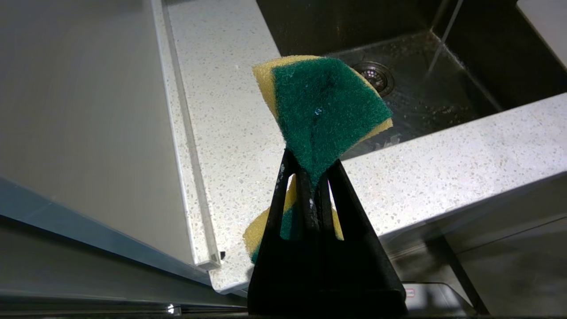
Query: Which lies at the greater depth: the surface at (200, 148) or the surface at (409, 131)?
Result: the surface at (409, 131)
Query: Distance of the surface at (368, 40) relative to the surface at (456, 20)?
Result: approx. 22.2 cm
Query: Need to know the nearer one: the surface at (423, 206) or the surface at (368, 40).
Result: the surface at (423, 206)
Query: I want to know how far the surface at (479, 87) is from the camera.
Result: approx. 70.3 cm
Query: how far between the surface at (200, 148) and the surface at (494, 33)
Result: approx. 70.0 cm
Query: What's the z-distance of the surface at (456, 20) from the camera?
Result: approx. 72.5 cm
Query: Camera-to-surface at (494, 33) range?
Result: approx. 64.2 cm
